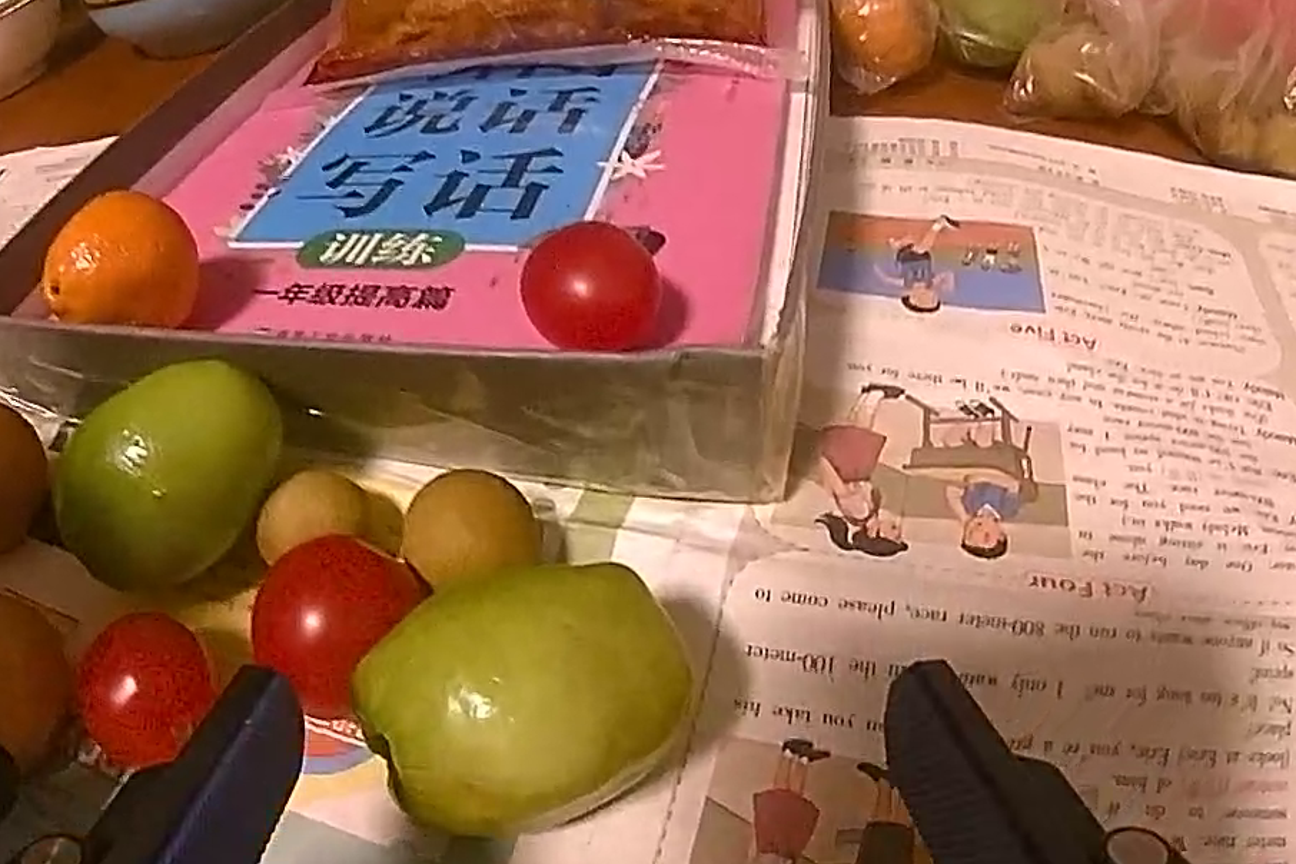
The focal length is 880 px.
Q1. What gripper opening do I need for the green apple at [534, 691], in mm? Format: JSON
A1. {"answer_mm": 46}

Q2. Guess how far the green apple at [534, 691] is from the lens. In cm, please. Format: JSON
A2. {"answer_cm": 11.3}

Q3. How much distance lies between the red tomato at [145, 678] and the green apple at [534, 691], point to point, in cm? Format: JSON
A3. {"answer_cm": 7.3}

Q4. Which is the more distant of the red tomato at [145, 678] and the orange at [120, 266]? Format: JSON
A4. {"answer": "orange"}

